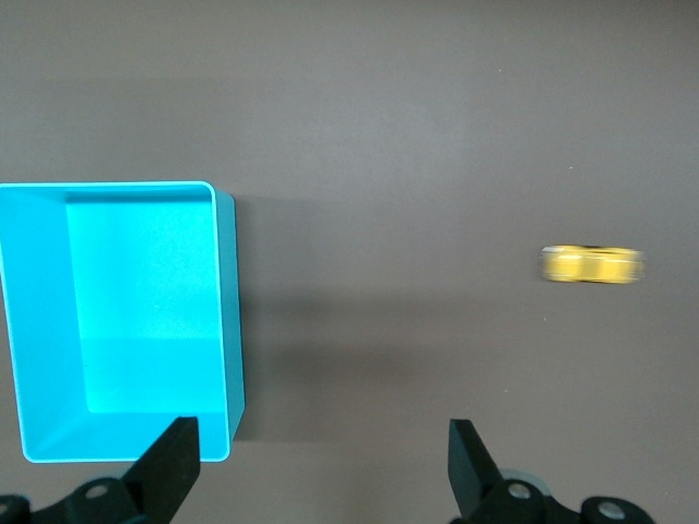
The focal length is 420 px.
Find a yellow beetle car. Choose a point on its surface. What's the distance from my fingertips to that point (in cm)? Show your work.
Where the fingertips would meet: pixel (326, 426), depth ≈ 16.4 cm
Yellow beetle car: pixel (564, 262), depth ≈ 51.9 cm
Forward = object depth − fingertip depth = 51.9 − 16.4 = 35.5 cm
Right of the fingertips ≈ 27.1 cm
Down from the fingertips ≈ -6.7 cm
Total distance = √(forward² + right² + down²) = √(35.5² + 27.1² + (-6.7)²) = 45.2 cm
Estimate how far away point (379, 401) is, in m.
0.557
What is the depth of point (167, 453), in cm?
12.5
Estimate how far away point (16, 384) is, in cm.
44.2
